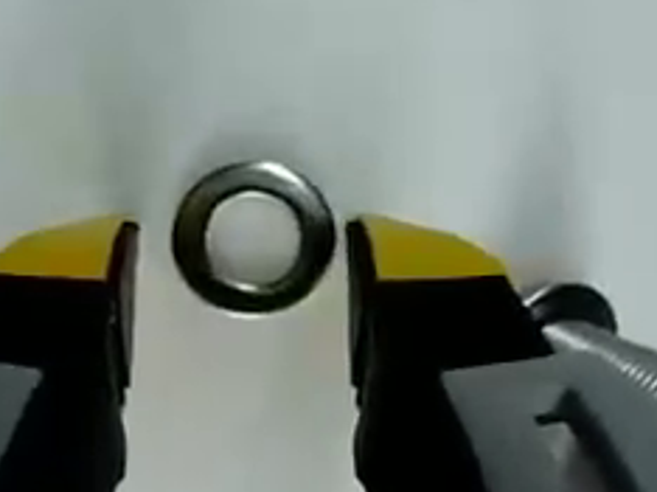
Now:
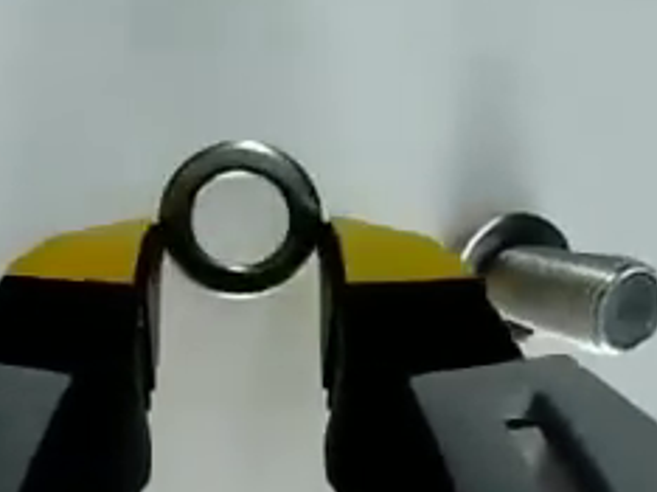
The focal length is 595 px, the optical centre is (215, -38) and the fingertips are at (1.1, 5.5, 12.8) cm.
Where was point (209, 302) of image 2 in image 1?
[215, 319]
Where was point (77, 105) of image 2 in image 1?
[69, 100]
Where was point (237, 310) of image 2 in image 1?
[244, 328]
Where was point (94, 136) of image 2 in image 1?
[86, 136]
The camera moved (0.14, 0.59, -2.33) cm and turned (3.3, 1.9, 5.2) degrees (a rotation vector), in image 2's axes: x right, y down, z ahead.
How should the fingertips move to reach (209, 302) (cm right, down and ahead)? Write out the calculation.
In image 1: (215, 319)
Lens distortion: too large to triangulate
Depth by eye ≈ 14.1 cm
Right of the camera ≈ -0.2 cm
Down from the camera ≈ 9.1 cm
From the fingertips = (right, down, depth) − fingertips = (-0.2, 9.1, 14.1) − (1.1, 5.5, 12.8) = (-1.3, 3.6, 1.3) cm
Between the fingers? no
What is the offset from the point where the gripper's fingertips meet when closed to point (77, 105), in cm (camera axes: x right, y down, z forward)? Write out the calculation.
In image 1: (69, 100)
Lens distortion: small
With the camera's turn undone = (69, 100) rotated by (-3.3, -1.9, -5.2) degrees = (60, 152)
Shift in y = 152 − 105 = 47 px
Pixels from centre = 152 − (-38) = 190 px
Depth = (focal length × move down − pixels from centre × move ahead) ÷ shift = (595 × 0.59 − 190 × (-2.33)) ÷ 47 = (351.05 − (-442.7)) ÷ 47 = 793.75 ÷ 47 = 16.9 cm
Right of the camera ≈ -4.1 cm
Down from the camera ≈ 4.2 cm
From the fingertips = (right, down, depth) − fingertips = (-4.1, 4.2, 16.9) − (1.1, 5.5, 12.8) = (-5.2, -1.3, 4.1) cm
Between the fingers? no
